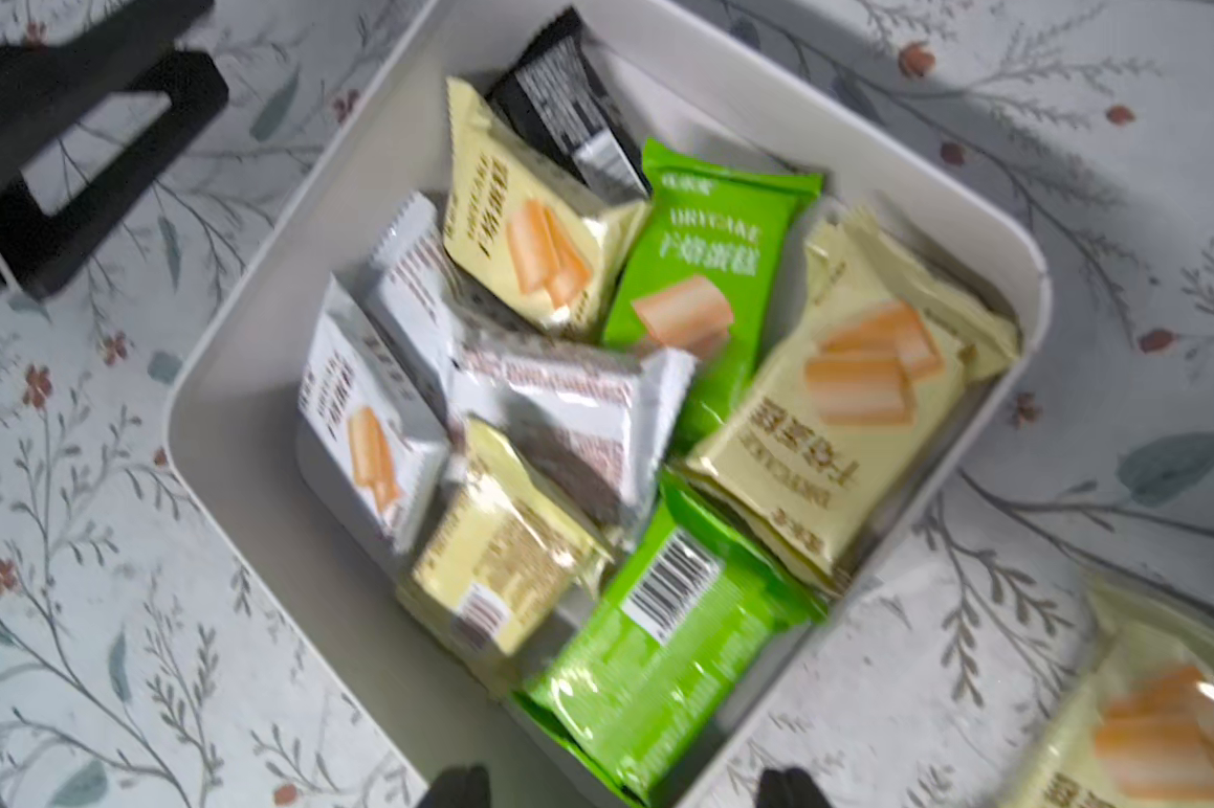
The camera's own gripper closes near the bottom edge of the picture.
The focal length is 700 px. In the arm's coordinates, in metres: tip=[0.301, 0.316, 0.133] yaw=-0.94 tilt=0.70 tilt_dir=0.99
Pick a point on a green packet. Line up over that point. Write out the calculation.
Green packet: pixel (656, 647)
Spot straight below the gripper: (731, 682)
Gap right in the picture: about -0.018 m
Gap up in the picture: about 0.007 m
Picture right, in the arm's axes = (cos(yaw), sin(yaw)) = (cos(-0.94), sin(-0.94)) = (0.590, -0.808)
Picture up, in the arm's axes = (-sin(yaw), cos(yaw)) = (0.808, 0.590)
Move = gap right * picture right + gap up * picture up = -0.018 * (0.590, -0.808) + 0.007 * (0.808, 0.590) = (-0.005, 0.019) m
New position = tip + move = (0.301, 0.316) + (-0.005, 0.019) = (0.296, 0.335) m
Distance to move = sqrt((-0.005)^2 + 0.019^2) = 0.01965 m
Lined up to begin with (within 0.02 m)? 0.01965 < 0.02, so yes
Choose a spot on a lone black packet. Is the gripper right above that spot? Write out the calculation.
Lone black packet: pixel (564, 97)
Spot straight below the gripper: (731, 682)
Gap right in the picture: about -0.053 m
Gap up in the picture: about 0.166 m
Picture right, in the arm's axes = (cos(yaw), sin(yaw)) = (cos(-0.94), sin(-0.94)) = (0.590, -0.808)
Picture up, in the arm's axes = (-sin(yaw), cos(yaw)) = (0.808, 0.590)
Move = gap right * picture right + gap up * picture up = -0.053 * (0.590, -0.808) + 0.166 * (0.808, 0.590) = (0.103, 0.141) m
New position = tip + move = (0.301, 0.316) + (0.103, 0.141) = (0.404, 0.457) m
Distance to move = sqrt(0.103^2 + 0.141^2) = 0.175 m
Lined up (within 0.02 m)? 0.175 >= 0.02, so no
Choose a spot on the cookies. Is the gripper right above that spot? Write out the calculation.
Cookies: pixel (579, 419)
Spot straight below the gripper: (731, 682)
Gap right in the picture: about -0.039 m
Gap up in the picture: about 0.063 m
Picture right, in the arm's axes = (cos(yaw), sin(yaw)) = (cos(-0.94), sin(-0.94)) = (0.590, -0.808)
Picture up, in the arm's axes = (-sin(yaw), cos(yaw)) = (0.808, 0.590)
Move = gap right * picture right + gap up * picture up = -0.039 * (0.590, -0.808) + 0.063 * (0.808, 0.590) = (0.028, 0.069) m
New position = tip + move = (0.301, 0.316) + (0.028, 0.069) = (0.329, 0.385) m
Distance to move = sqrt(0.028^2 + 0.069^2) = 0.074 m
Lined up (within 0.02 m)? 0.074 >= 0.02, so no
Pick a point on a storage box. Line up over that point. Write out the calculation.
Storage box: pixel (352, 157)
Spot straight below the gripper: (731, 682)
Gap right in the picture: about -0.111 m
Gap up in the picture: about 0.140 m
Picture right, in the arm's axes = (cos(yaw), sin(yaw)) = (cos(-0.94), sin(-0.94)) = (0.590, -0.808)
Picture up, in the arm's axes = (-sin(yaw), cos(yaw)) = (0.808, 0.590)
Move = gap right * picture right + gap up * picture up = -0.111 * (0.590, -0.808) + 0.140 * (0.808, 0.590) = (0.048, 0.172) m
New position = tip + move = (0.301, 0.316) + (0.048, 0.172) = (0.349, 0.488) m
Distance to move = sqrt(0.048^2 + 0.172^2) = 0.179 m
Lined up to begin with (within 0.02 m)? 0.179 >= 0.02, so no
